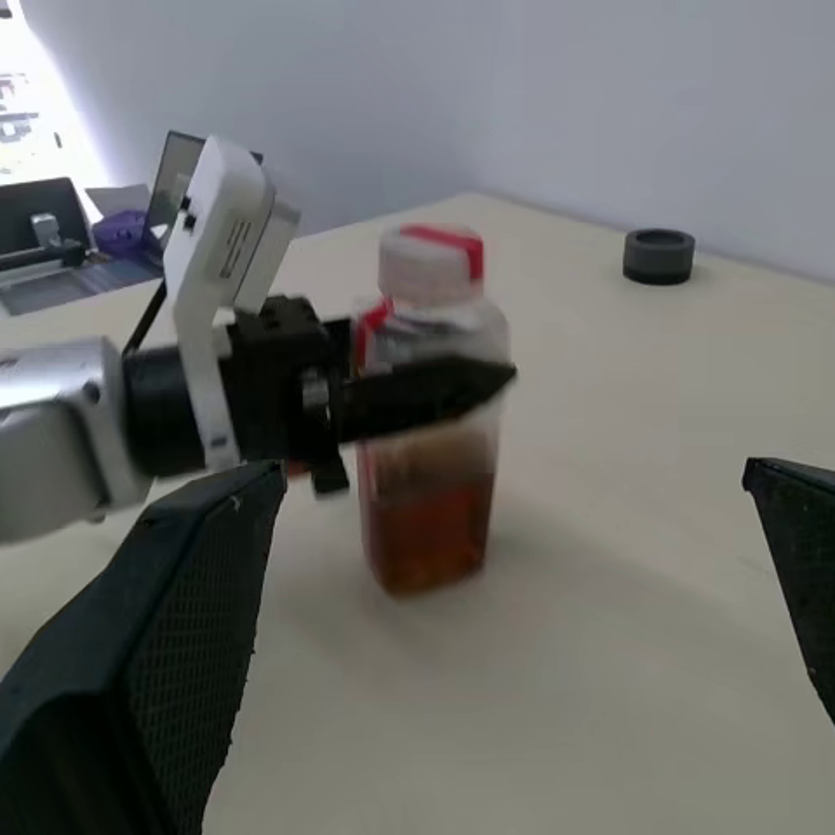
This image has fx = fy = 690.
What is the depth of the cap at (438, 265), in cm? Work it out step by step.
Actual span: about 3.6 cm
Opposite edges: (380, 265), (482, 265)
Span in pixels = 482 - 380 = 102 px
Distance from the camera = focal length * actual span / span in pixels = 690 * 3.6 / 102 = 24.4 cm
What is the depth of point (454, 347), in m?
0.24
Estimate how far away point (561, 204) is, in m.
0.76
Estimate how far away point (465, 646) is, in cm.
27.2
